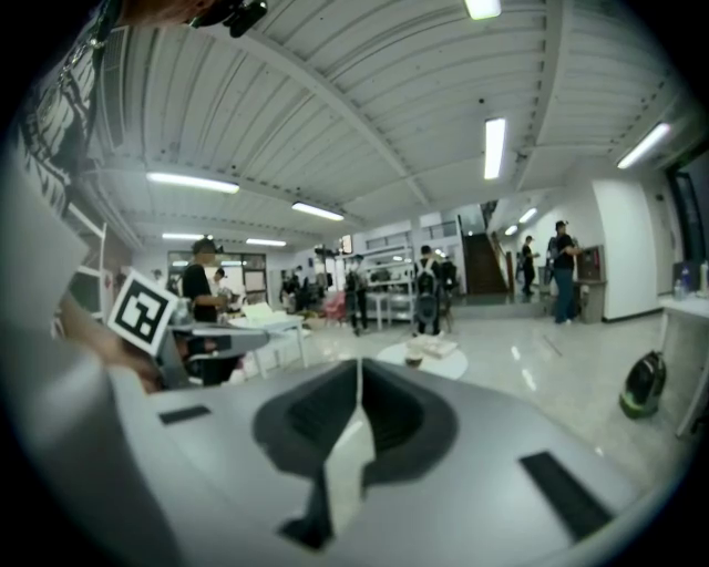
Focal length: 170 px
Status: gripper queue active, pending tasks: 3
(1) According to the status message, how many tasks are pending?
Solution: 3 tasks
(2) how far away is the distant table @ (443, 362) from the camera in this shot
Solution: I'd estimate 75 cm.
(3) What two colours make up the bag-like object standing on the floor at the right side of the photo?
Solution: Black and green
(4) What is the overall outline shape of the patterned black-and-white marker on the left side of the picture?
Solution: Square
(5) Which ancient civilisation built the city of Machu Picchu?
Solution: Machu Picchu was built by the Inca civilisation.
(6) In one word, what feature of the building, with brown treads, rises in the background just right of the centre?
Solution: Stairs
